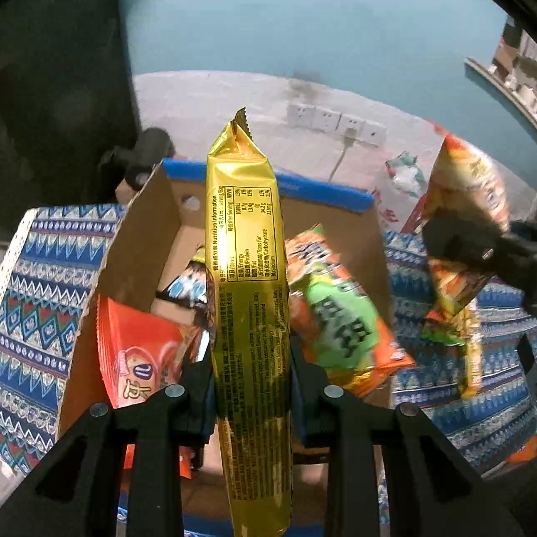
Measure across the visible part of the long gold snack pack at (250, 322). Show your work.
True size ≈ 2.8 cm
Opposite edges: (212, 325), (288, 321)
Size in pixels = √((288 - 212)² + (325 - 321)²) = 76 px
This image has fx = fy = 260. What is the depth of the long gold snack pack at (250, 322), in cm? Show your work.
Depth = focal length × true size / size in pixels = 260 × 2.8 / 76 = 9.6 cm
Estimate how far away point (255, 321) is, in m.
0.09
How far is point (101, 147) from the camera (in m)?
0.56
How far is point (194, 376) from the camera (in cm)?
8.8
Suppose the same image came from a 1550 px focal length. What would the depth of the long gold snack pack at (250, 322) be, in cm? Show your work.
Depth = focal length × true size / size in pixels = 1550 × 2.8 / 76 = 57.1 cm
